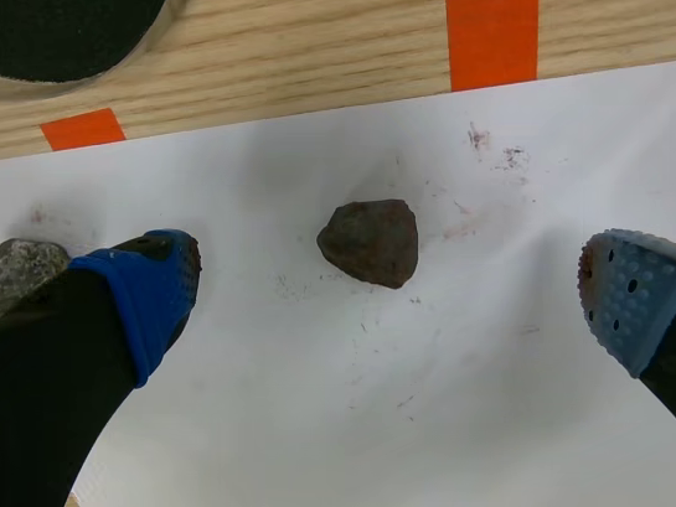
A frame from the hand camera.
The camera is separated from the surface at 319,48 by 11 cm.
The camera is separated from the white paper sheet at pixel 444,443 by 17 cm.
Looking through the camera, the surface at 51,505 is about 7 cm away.
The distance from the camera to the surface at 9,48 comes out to 11 cm.
